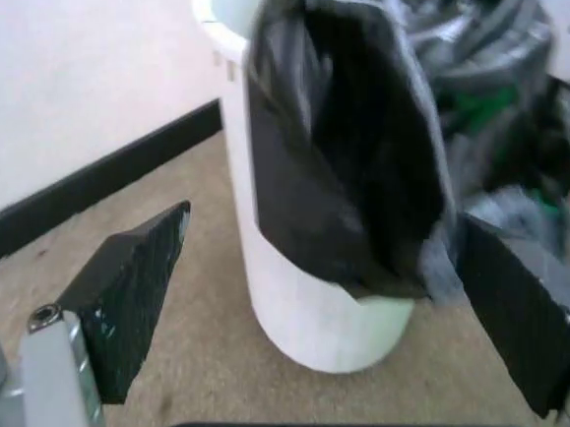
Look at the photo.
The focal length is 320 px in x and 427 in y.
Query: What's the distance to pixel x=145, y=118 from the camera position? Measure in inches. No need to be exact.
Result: about 21 inches
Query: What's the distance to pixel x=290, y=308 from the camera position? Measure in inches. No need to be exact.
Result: about 13 inches
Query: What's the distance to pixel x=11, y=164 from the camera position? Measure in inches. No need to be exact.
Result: about 17 inches
